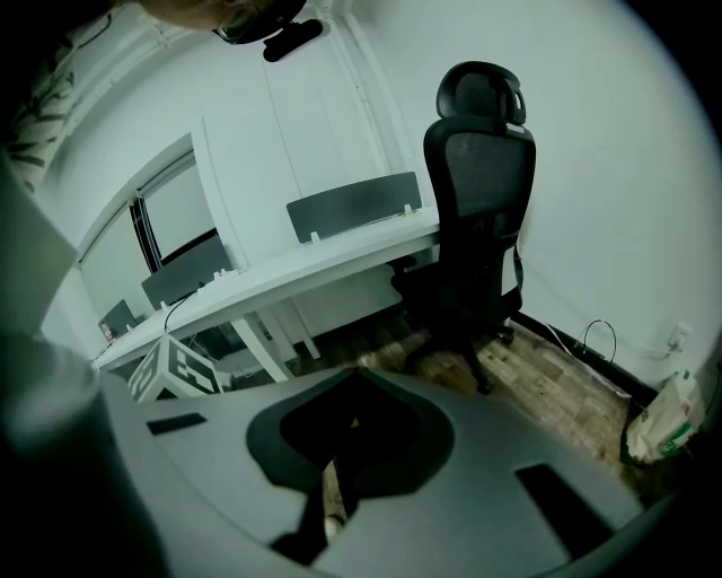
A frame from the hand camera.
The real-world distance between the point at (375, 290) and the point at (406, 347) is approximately 46.6 centimeters.
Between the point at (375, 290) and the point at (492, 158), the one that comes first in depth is the point at (492, 158).
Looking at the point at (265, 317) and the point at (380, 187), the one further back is the point at (265, 317).
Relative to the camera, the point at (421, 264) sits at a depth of 120.8 centimeters.
